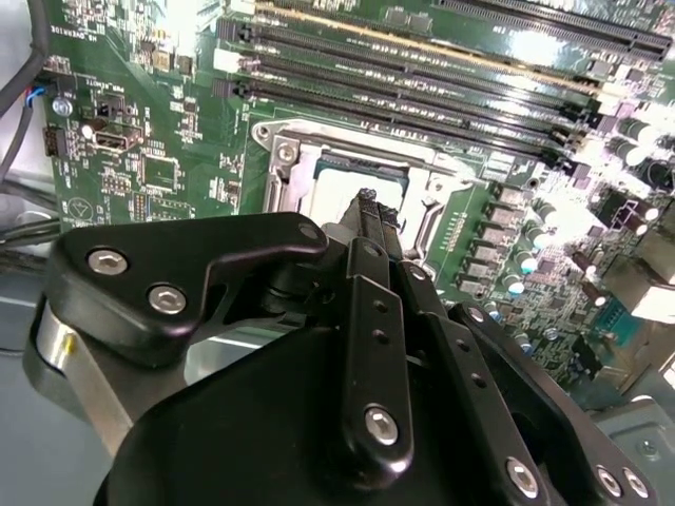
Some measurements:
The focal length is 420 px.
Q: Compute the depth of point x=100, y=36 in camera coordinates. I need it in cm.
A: Roughly 16.7 cm.
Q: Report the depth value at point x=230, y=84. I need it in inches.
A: Its depth is about 6.2 in.
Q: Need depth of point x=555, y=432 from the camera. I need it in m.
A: It's about 0.089 m away.
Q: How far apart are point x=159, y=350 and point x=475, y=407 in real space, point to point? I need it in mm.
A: Around 55 mm, point to point.
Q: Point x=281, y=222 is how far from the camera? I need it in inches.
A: 4.3 in.
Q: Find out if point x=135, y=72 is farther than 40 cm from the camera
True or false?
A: False.
